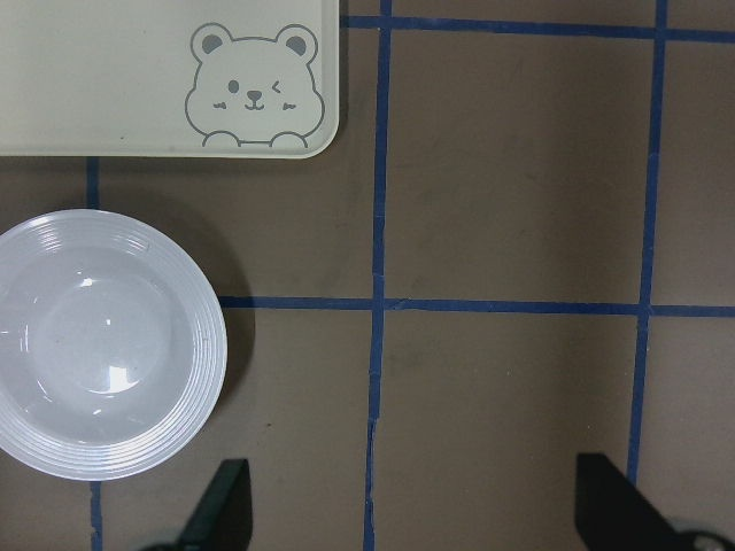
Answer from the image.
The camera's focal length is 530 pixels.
Vertical direction in the photo, the white round plate at (113,338) to the tray at (131,77): up.
For the white round plate at (113,338) to line up with the gripper, a person would need to move it in this view to the right.
Keeping the gripper fixed, to line up with it the tray at (131,77) would have to be pushed in this view to the right.
